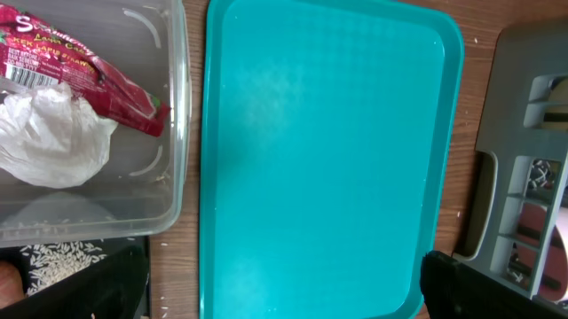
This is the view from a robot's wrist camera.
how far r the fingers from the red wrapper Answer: Estimated at 25.6 centimeters.
